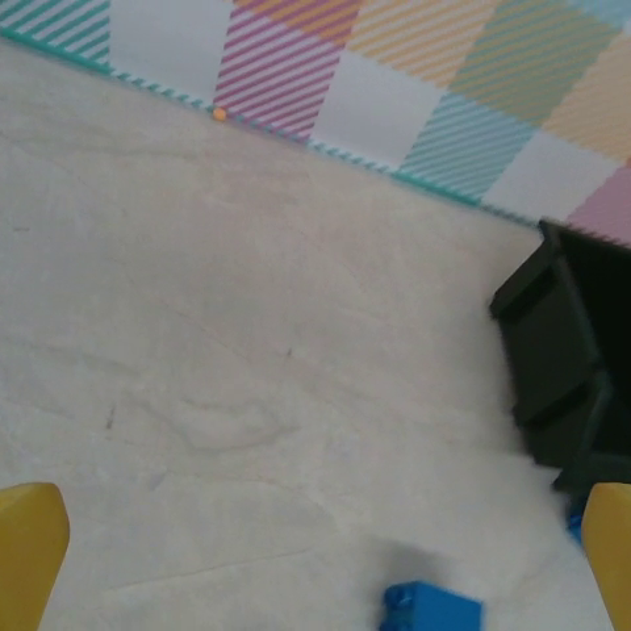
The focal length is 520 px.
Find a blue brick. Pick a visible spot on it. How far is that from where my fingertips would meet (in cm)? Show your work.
Where the fingertips would meet: at (325, 512), depth ~ 9.3 cm
Blue brick: at (417, 605), depth ~ 25.2 cm
Ahead = object depth - fingertip depth = 25.2 - 9.3 = 15.9 cm
Right of the fingertips ~ 4.7 cm
Down from the fingertips ~ 10.7 cm
Distance = sqrt(ahead**2 + right**2 + down**2) = sqrt(15.9**2 + 4.7**2 + 10.7**2) = 19.7 cm
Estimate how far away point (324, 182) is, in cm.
42.4
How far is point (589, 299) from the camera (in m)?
0.418
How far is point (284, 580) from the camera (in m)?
0.267
